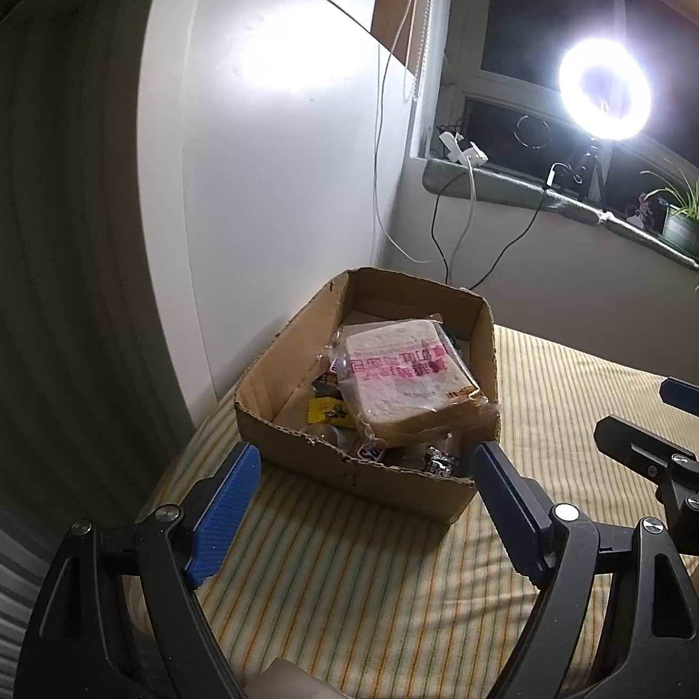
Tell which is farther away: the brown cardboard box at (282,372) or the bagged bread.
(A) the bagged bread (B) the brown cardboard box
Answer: B
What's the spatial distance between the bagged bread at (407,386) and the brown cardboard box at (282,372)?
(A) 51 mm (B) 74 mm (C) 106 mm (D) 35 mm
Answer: C
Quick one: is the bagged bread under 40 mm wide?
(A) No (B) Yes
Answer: A
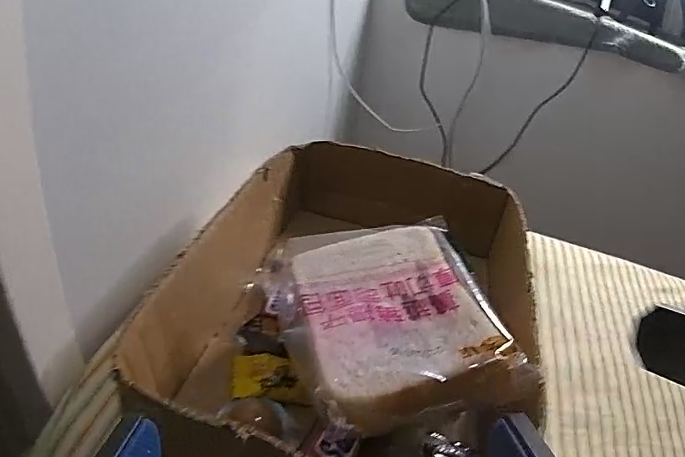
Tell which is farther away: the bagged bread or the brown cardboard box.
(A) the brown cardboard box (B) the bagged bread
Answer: A
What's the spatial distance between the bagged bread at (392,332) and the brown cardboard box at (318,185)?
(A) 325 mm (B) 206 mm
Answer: B
